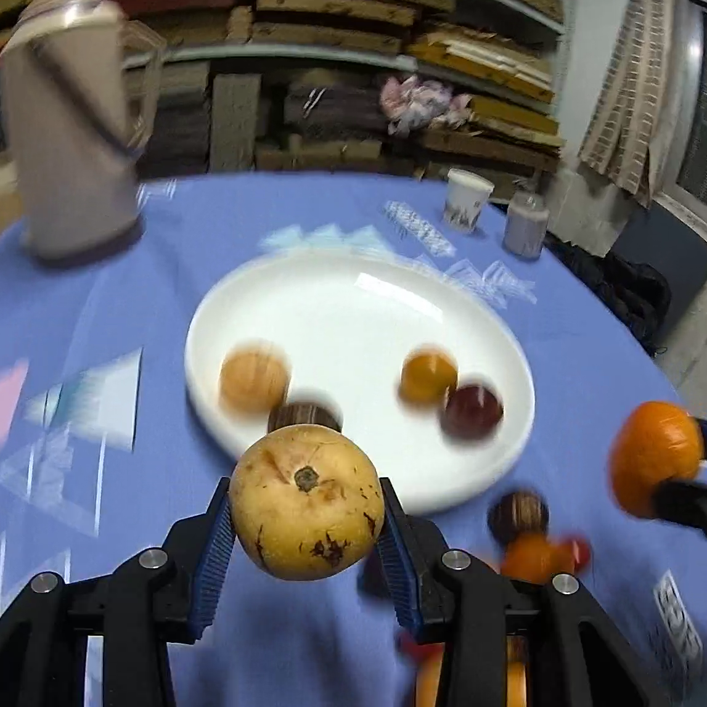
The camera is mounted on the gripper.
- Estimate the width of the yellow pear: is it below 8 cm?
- yes
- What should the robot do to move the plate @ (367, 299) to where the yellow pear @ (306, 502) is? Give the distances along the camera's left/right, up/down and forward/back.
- left by 5.7 cm; down by 11.3 cm; back by 25.2 cm
